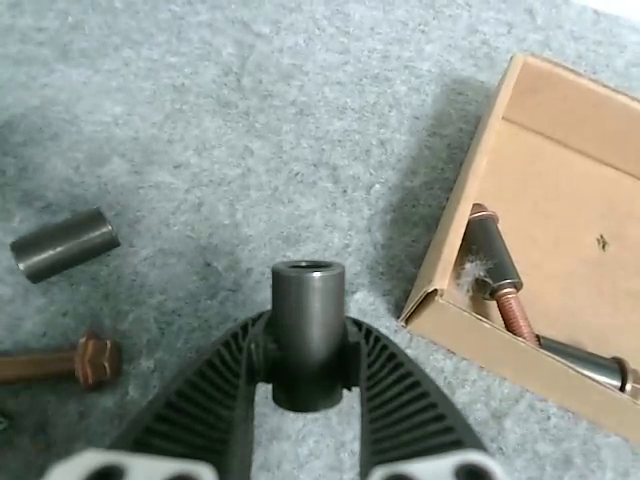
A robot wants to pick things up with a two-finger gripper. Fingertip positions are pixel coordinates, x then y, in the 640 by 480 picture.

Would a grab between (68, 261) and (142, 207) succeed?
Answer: No

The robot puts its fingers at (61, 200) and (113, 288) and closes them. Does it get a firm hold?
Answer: Yes

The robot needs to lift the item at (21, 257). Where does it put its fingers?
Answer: [[50, 212], [90, 288]]

